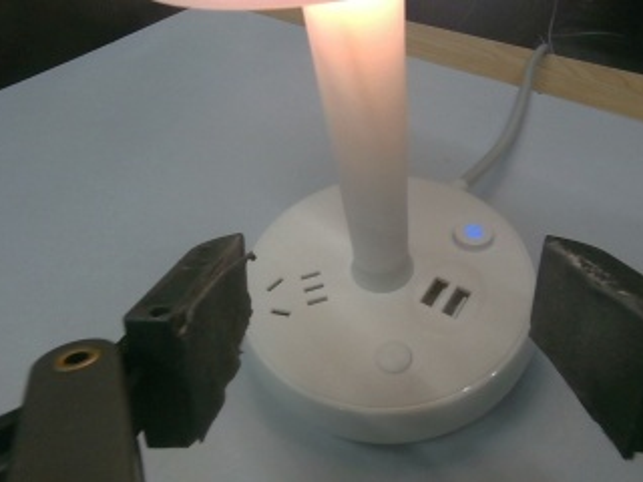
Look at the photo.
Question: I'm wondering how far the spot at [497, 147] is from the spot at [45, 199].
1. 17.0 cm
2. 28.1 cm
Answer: 2

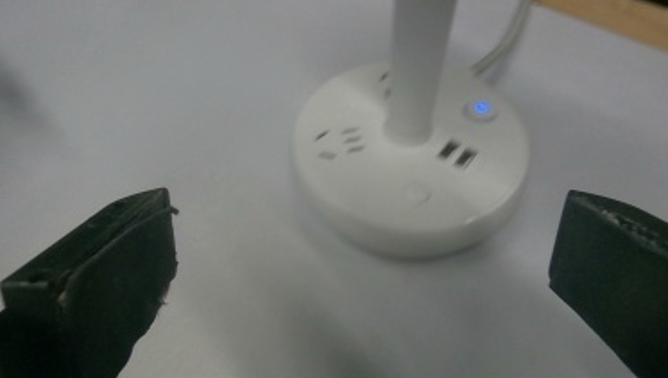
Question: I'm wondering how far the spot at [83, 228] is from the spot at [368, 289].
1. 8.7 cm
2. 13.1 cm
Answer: 2

